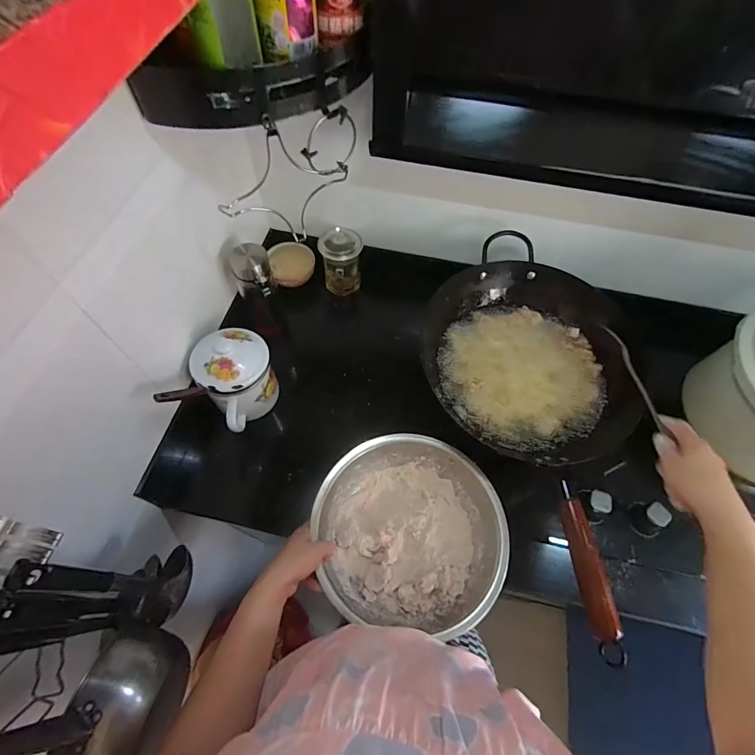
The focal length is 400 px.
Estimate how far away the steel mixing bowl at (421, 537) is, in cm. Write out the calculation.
Edge pixels: (412, 434), (412, 628)
Real span ≈ 29.6 cm
Apparent span = 628 − 434 = 194 px
Distance from the camera = focal length × real span / apparent span = 400 × 29.6 / 194 = 61.0 cm
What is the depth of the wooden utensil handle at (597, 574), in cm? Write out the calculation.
Edge pixels: (565, 480), (615, 667)
Real span ≈ 23.8 cm
Apparent span = √((615 − 565)² + (667 − 480)²) = 194 px
Distance from the camera = focal length × real span / apparent span = 400 × 23.8 / 194 = 49.1 cm
